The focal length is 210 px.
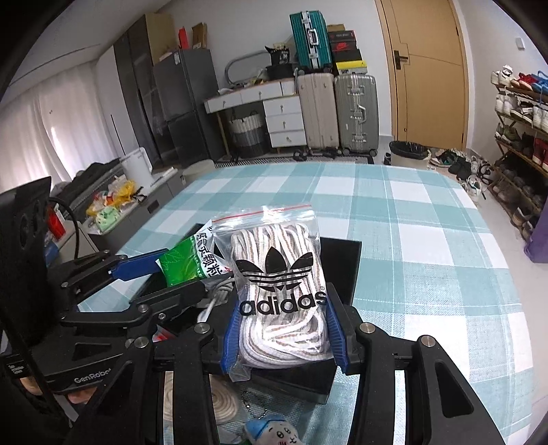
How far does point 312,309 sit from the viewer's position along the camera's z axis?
10.0 centimetres

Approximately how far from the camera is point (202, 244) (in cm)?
15.8

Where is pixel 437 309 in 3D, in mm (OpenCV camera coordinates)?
(161, 76, 169)

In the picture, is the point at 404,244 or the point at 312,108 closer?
the point at 404,244

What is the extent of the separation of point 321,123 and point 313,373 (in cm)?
187.5

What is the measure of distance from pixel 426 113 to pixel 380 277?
2.328m

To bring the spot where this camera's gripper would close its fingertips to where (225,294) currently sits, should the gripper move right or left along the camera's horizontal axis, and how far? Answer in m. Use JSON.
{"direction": "left", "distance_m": 0.042}

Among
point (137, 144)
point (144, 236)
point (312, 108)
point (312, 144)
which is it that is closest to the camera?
point (144, 236)

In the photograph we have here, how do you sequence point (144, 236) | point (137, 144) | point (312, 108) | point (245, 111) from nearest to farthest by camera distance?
1. point (144, 236)
2. point (312, 108)
3. point (245, 111)
4. point (137, 144)

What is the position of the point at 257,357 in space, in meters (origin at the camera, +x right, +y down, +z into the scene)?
(-0.012, 0.056, 0.086)

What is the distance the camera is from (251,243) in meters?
0.134

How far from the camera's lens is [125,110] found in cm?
190.4

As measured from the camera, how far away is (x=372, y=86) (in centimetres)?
123.3

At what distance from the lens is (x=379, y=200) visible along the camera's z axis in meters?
0.335

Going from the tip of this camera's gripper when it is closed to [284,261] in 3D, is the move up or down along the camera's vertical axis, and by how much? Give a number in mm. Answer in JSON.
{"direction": "up", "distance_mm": 22}

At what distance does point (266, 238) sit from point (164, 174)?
3.870ft

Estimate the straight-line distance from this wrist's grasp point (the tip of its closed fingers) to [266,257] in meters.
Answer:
0.027

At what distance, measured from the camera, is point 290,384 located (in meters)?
0.091

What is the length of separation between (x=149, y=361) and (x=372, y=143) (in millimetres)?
1920

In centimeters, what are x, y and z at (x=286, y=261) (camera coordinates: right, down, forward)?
(0.1, 1.4, 12.2)

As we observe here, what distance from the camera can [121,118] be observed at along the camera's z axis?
2008 mm

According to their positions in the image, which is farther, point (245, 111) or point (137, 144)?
point (137, 144)

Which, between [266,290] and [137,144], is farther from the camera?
[137,144]

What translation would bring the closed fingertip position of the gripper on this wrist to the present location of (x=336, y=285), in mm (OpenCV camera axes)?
(35, -3, 12)

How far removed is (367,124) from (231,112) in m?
1.467

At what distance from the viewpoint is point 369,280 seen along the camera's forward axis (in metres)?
0.219

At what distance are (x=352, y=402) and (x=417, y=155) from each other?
113.3 centimetres
